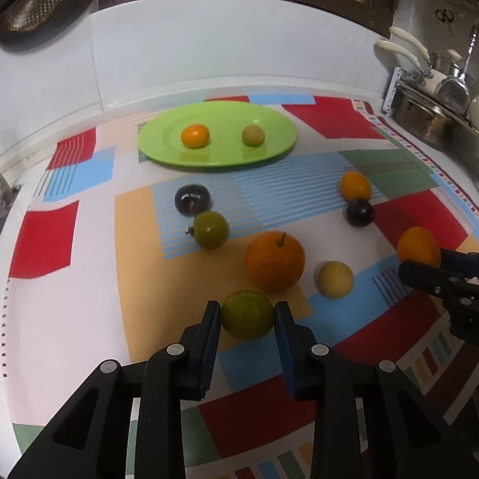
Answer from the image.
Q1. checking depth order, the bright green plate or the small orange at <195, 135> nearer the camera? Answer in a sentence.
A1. In the depth comparison of the bright green plate and the small orange at <195, 135>, the closer one is the small orange.

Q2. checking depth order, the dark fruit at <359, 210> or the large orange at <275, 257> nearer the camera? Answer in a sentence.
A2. In the depth comparison of the dark fruit at <359, 210> and the large orange at <275, 257>, the closer one is the large orange.

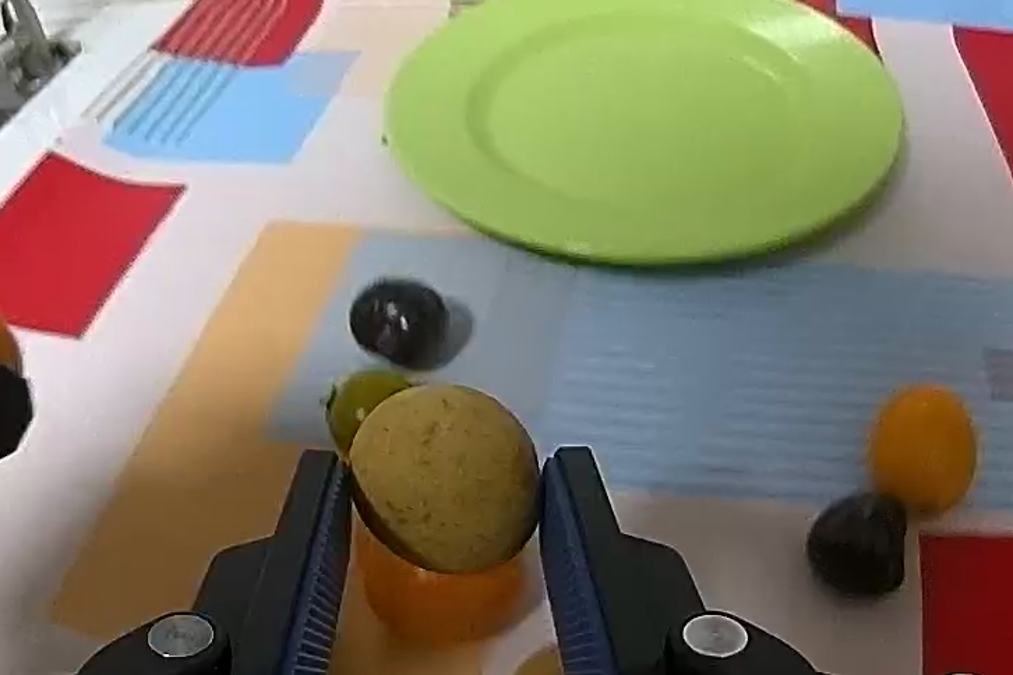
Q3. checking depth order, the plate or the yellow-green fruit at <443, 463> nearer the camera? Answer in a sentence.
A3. In the depth comparison of the plate and the yellow-green fruit at <443, 463>, the closer one is the yellow-green fruit.

